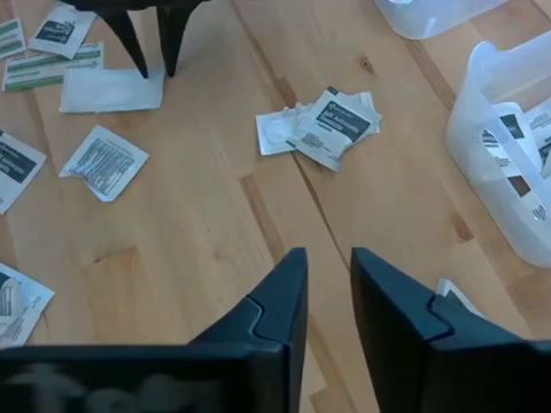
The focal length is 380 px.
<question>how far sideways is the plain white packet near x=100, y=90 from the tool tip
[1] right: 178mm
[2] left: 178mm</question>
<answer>[2] left: 178mm</answer>
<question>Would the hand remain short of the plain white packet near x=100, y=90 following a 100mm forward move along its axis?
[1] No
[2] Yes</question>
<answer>[2] Yes</answer>
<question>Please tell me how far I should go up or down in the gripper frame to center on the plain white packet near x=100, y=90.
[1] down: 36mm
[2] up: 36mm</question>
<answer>[2] up: 36mm</answer>
